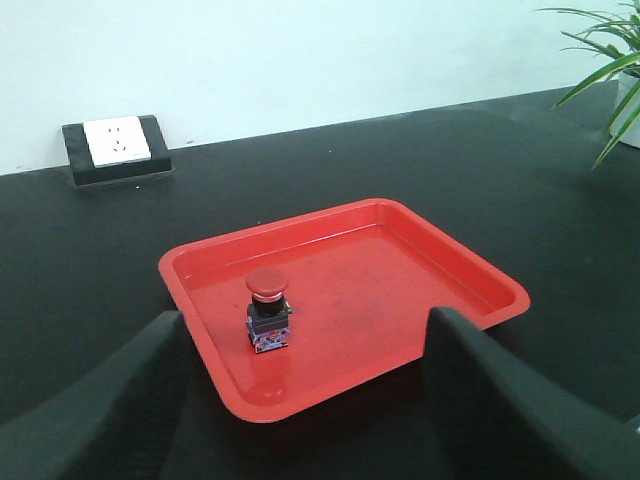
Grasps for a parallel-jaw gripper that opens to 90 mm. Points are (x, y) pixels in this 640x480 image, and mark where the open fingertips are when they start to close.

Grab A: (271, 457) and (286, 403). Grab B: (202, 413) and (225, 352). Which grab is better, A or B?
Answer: A

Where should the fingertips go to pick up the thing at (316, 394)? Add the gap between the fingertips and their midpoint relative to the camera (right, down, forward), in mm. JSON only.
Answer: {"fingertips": [[268, 403], [302, 453]], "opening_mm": 52, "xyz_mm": [-20, 164, 390]}

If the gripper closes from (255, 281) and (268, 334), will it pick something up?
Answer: Yes

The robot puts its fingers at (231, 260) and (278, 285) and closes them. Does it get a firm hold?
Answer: No

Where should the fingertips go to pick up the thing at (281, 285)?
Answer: [[226, 309], [307, 301]]

